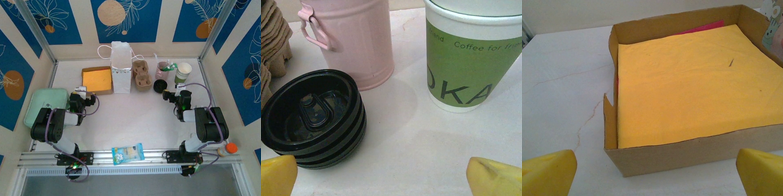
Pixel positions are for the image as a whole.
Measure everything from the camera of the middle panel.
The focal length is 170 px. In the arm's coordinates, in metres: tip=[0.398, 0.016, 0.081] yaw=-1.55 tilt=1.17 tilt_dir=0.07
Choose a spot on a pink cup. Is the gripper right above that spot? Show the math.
Pink cup: pixel (354, 36)
Going straight down, the gripper lands at: (391, 194)
Error right in the picture ≈ -0.026 m
Error up in the picture ≈ 0.123 m
Picture right, in the arm's axes = (cos(yaw), sin(yaw)) = (cos(-1.55), sin(-1.55)) = (0.021, -1.000)
Picture up, in the arm's axes = (-sin(yaw), cos(yaw)) = (1.000, 0.021)
Move = error right × picture right + error up × picture up = -0.026 × (0.021, -1.000) + 0.123 × (1.000, 0.021) = (0.122, 0.029) m
Goal = tip + move = (0.398, 0.016) + (0.122, 0.029) = (0.520, 0.045) m
Distance to move = √(0.122² + 0.029²) = 0.125 m
Lined up (within 0.02 m)? 0.125 ≥ 0.02, so no
